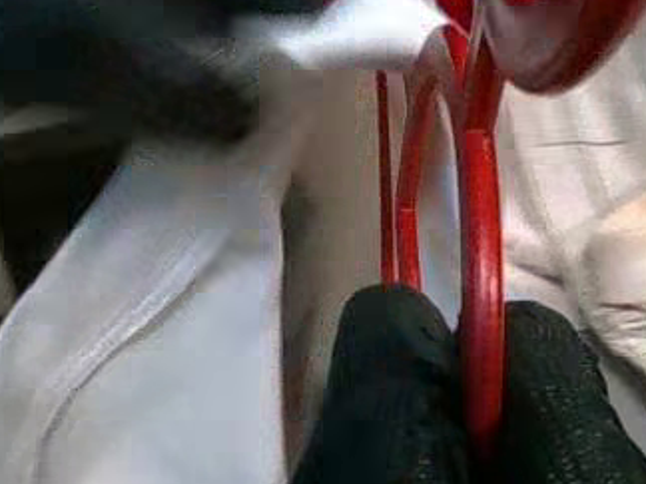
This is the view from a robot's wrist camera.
Looking from the camera, how much further away is the spot at column 256, row 132 than the spot at column 471, row 70?
Answer: roughly 4.7 centimetres
does the spot at column 461, row 170 sit closer to the lens than the spot at column 314, row 38 does
Answer yes or no.
Answer: yes
How far off is the spot at column 10, row 479 from whoever took this picture?
Answer: roughly 16.1 centimetres
